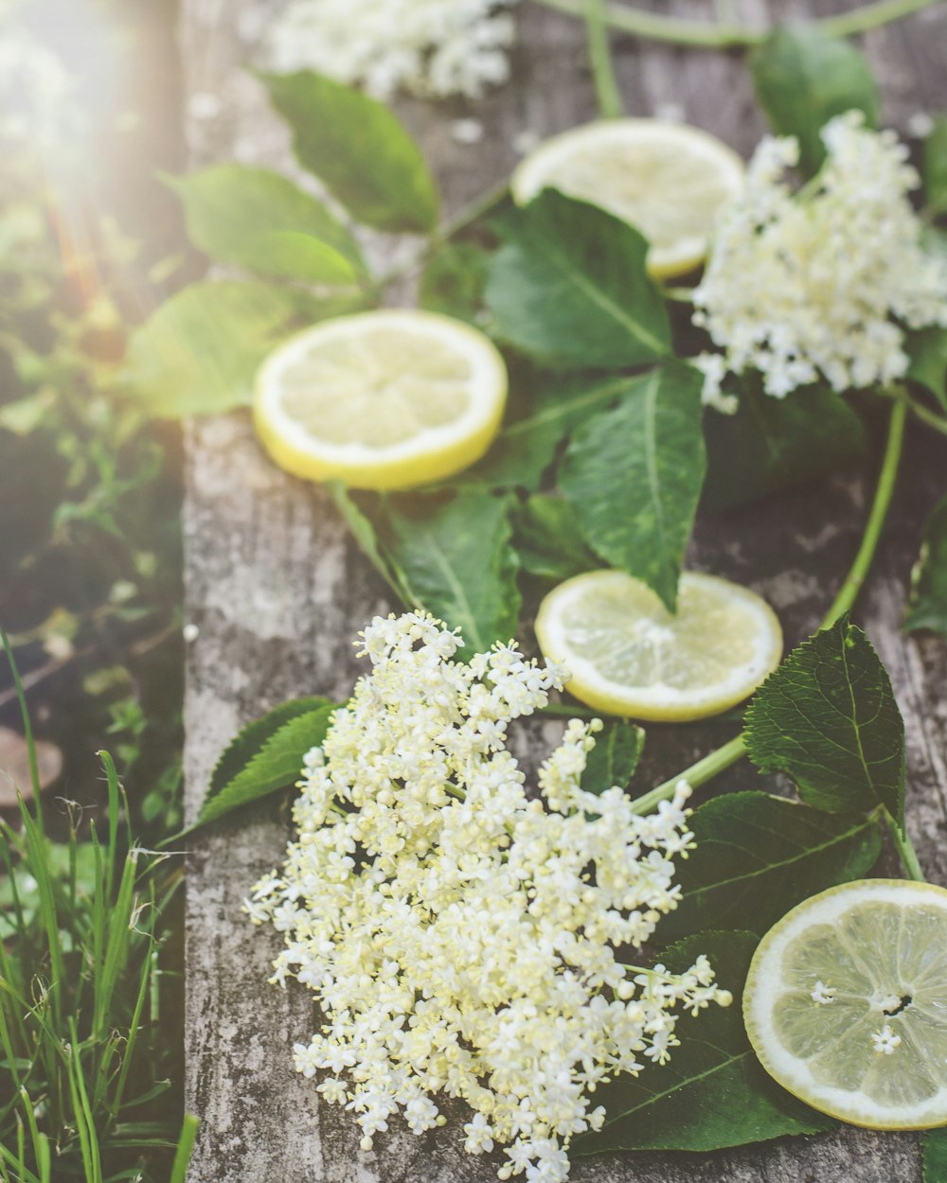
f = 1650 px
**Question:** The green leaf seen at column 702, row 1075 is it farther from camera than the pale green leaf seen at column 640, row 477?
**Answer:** Nope

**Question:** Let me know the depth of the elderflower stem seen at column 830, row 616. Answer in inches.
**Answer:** Close to 15.3 inches.

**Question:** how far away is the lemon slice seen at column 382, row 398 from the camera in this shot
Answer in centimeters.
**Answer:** Roughly 39.9 centimeters from the viewpoint.

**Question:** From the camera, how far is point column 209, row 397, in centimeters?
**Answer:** Looks like 41.5 centimeters.

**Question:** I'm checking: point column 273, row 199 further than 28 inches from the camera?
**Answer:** Nope

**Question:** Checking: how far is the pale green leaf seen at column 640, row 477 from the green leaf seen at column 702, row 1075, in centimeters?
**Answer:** My estimate is 13.1 centimeters.

